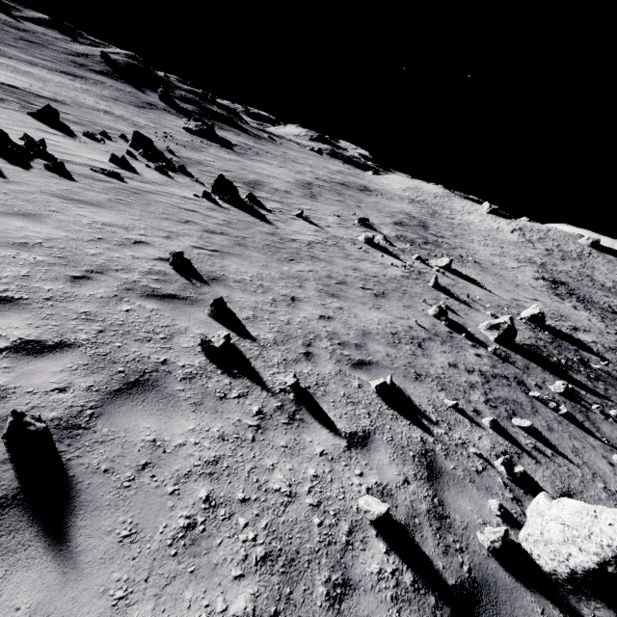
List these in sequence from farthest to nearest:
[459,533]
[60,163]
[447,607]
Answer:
[60,163] → [459,533] → [447,607]

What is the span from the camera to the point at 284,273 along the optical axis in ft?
33.9

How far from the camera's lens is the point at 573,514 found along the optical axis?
137 inches

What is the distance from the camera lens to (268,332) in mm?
6160

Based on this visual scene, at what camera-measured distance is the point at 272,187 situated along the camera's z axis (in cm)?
3134

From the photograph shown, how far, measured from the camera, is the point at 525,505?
4668mm

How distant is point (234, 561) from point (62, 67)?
9113 cm

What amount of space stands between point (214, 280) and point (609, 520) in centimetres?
743

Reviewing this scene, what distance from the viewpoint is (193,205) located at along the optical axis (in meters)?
14.4

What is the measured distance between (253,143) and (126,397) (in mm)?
82628

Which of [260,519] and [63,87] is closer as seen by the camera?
[260,519]

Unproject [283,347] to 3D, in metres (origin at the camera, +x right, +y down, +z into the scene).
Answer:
(-0.47, 0.74, 5.86)

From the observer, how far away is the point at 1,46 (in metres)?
56.1

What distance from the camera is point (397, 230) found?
33.9 metres

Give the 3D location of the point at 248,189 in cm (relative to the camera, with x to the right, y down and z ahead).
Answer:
(-509, -1005, 2605)

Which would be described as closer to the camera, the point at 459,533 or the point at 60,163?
the point at 459,533

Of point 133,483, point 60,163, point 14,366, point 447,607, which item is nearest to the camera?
point 133,483

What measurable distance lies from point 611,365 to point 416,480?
67.3 ft

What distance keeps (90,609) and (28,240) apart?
6.15 metres

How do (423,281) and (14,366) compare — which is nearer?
(14,366)

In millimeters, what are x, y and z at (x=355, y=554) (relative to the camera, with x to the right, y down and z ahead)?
(434, 2288, 2865)

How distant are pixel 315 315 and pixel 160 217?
22.0 ft

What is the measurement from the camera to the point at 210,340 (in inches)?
187
